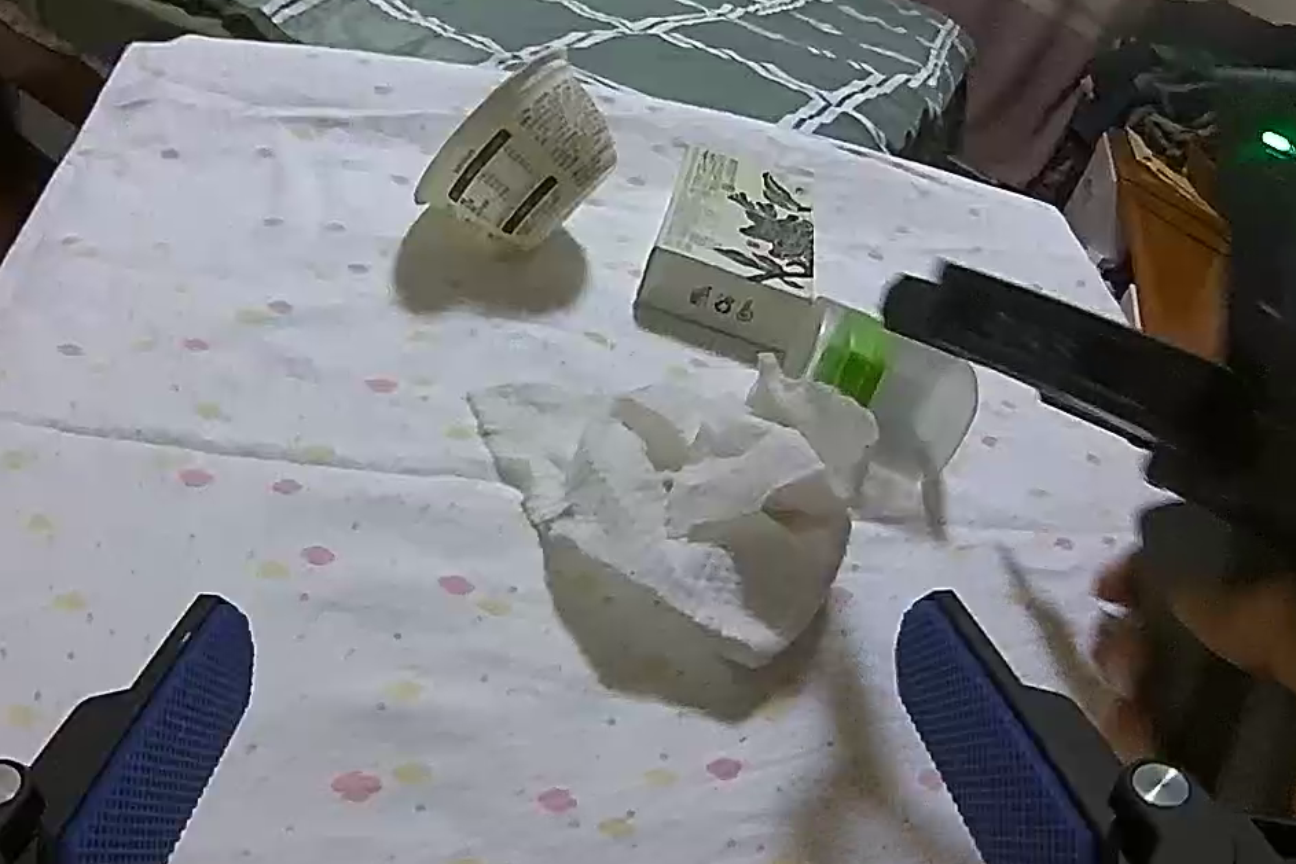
**depth of the crumpled tissue located at (683,508)
(Unit: cm)**
Approximately 25 centimeters

**10 centimeters wide hole, the paper cup located at (518,158) pass or not
True or false?**
True

**What's the camera's distance to the flat box located at (731,241)? (Unit: cm)**
Approximately 37 centimeters

**How far back from the lens is the table located at (188,357)? (Unit: cm)**
Approximately 28 centimeters

